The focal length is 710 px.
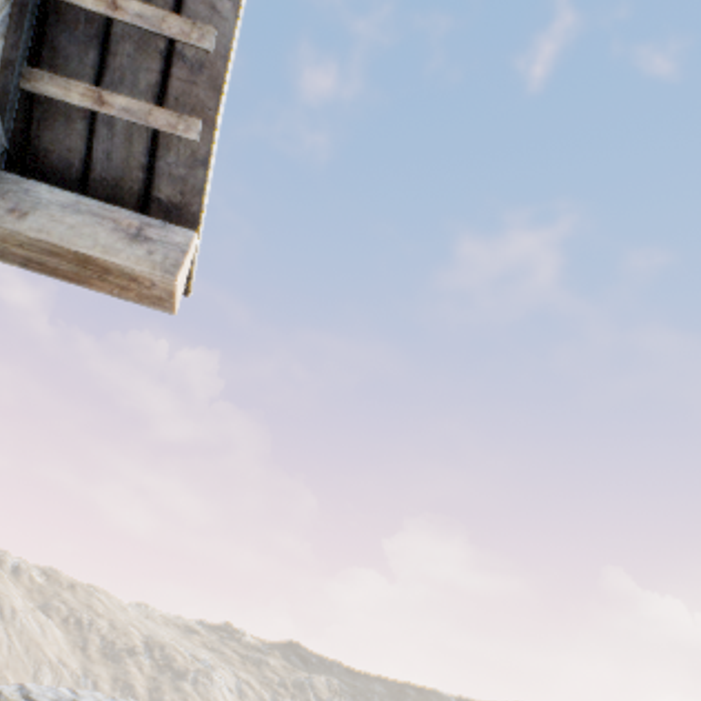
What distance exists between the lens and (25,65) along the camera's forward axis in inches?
107

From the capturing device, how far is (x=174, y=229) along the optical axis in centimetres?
276

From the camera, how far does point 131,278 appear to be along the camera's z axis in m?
2.69

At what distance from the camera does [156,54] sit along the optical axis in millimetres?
2737

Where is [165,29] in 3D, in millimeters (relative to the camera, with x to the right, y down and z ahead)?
(-697, -1193, 2675)

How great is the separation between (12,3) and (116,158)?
63cm

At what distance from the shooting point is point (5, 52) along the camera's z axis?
8.63 feet

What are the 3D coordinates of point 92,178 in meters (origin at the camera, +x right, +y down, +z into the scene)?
(-1.03, -0.68, 2.83)

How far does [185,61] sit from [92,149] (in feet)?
1.65

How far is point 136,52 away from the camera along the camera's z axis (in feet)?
8.97

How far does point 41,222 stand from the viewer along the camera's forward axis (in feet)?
8.67

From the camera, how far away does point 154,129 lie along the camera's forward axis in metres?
2.80

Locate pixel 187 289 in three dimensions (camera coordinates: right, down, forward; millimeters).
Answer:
(-677, -247, 2919)

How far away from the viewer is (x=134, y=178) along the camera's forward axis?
9.29ft
